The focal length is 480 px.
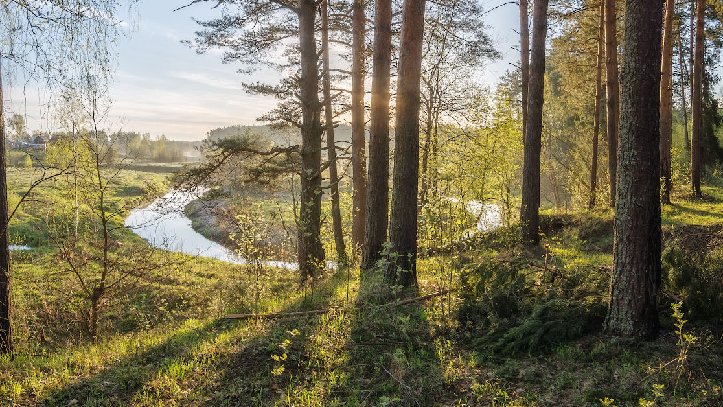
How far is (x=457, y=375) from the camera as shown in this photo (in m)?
4.12

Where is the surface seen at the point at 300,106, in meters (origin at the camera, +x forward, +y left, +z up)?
(11.51, 1.50, 2.35)

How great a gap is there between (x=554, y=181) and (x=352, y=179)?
1951 centimetres

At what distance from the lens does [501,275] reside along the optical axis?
17.3ft

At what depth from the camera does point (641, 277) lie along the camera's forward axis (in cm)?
443

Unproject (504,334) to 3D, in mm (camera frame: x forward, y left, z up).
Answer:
(4702, -1347, -1241)

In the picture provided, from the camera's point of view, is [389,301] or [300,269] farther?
[300,269]

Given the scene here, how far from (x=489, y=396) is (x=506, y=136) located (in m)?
11.0

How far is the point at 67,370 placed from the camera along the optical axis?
171 inches

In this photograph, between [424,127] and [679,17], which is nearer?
[424,127]

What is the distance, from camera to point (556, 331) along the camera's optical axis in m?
4.68

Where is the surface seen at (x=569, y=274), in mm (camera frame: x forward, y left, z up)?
(5502, -2278, -777)

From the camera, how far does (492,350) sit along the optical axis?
463 centimetres

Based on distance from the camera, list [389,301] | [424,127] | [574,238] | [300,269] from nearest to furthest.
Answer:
[389,301], [300,269], [574,238], [424,127]

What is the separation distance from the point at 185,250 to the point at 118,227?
1377 centimetres

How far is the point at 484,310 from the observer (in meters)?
5.14

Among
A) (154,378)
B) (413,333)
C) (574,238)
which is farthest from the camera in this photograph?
(574,238)

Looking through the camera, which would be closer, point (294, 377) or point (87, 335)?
point (294, 377)

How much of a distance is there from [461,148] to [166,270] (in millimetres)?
8400

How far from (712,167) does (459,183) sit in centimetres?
2267

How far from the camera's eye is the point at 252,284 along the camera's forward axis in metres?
8.34

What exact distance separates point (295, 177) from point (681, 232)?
7224mm

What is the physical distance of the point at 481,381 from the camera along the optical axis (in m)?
4.05
